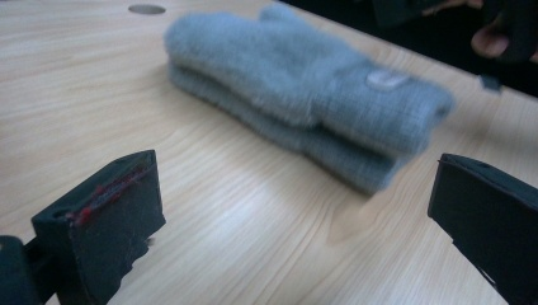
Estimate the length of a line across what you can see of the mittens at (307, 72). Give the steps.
Actual span ≈ 9.5 cm
Edge pixels: (272, 140), (327, 34)
Span in the image = sqrt((327 - 272)^2 + (140 - 34)^2) = 119 px
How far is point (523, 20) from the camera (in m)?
0.181
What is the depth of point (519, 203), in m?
0.062
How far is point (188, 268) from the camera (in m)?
0.128
